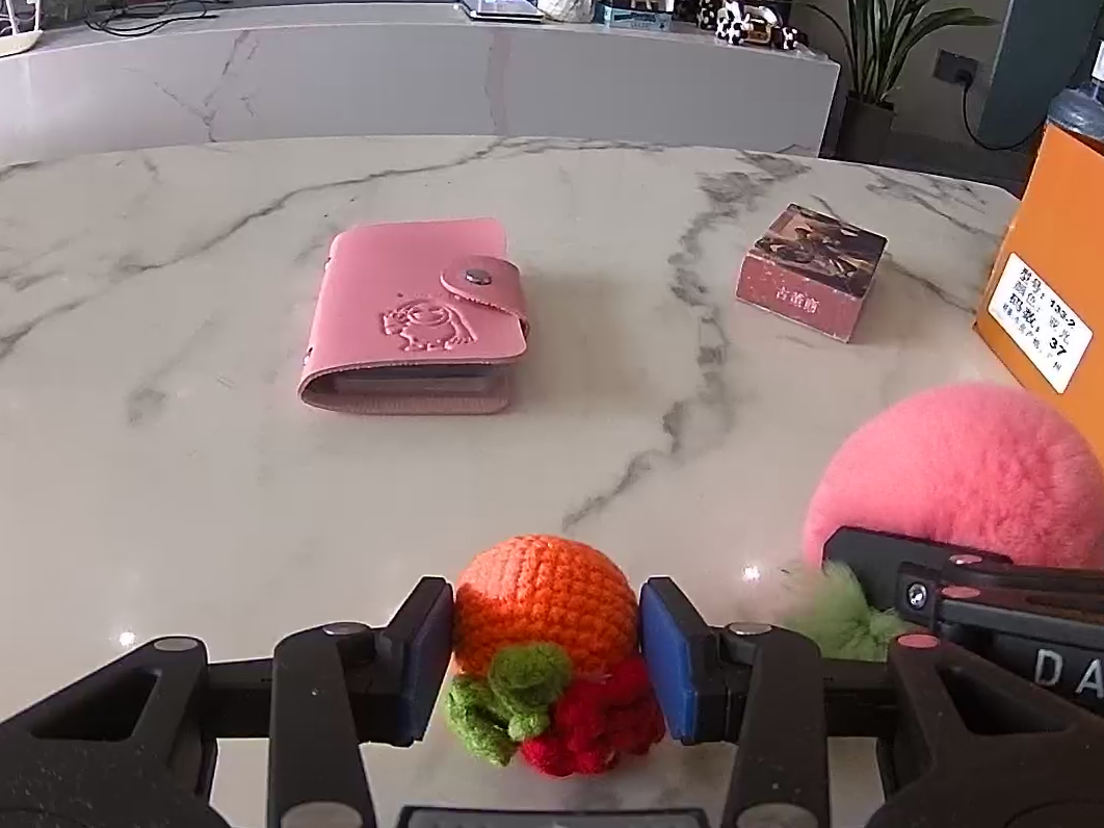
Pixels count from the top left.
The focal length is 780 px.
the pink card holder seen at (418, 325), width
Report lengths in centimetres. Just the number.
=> 7.5
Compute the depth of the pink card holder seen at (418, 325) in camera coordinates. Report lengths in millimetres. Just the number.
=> 259
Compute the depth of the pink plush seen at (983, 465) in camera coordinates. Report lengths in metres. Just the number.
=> 0.151
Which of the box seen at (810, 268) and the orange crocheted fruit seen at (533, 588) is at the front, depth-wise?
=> orange crocheted fruit
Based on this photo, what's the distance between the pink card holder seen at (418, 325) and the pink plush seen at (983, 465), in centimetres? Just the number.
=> 18.1
